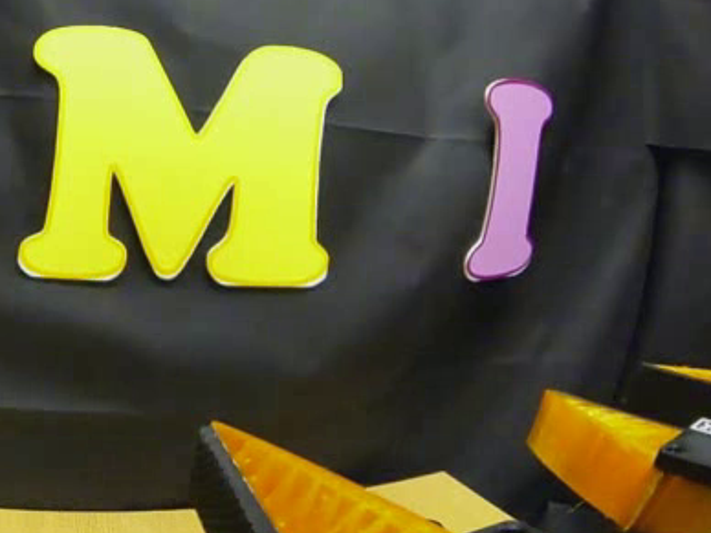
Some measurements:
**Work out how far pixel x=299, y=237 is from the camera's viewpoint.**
Roughly 57.9 centimetres from the viewpoint.

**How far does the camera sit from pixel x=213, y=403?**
56.7 centimetres, roughly.

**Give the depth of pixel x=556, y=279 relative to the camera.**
81.0 centimetres, roughly.

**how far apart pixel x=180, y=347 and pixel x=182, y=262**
I get 9.1 centimetres.

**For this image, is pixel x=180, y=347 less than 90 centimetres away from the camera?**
Yes

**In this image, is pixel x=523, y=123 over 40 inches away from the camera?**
No

